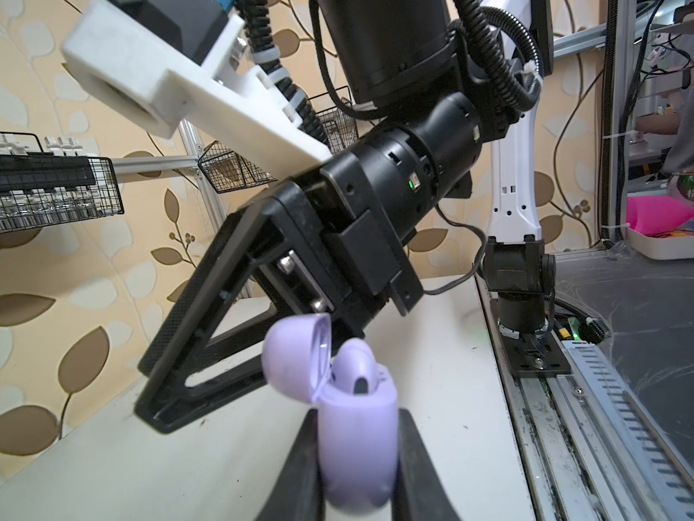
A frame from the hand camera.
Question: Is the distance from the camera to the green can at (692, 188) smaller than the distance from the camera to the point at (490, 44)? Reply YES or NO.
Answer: NO

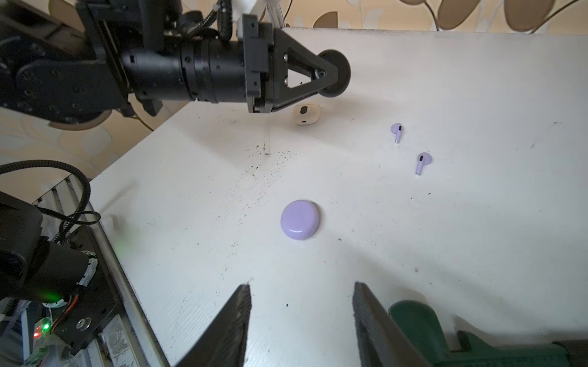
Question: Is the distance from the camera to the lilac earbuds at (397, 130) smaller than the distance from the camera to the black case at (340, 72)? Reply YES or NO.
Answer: NO

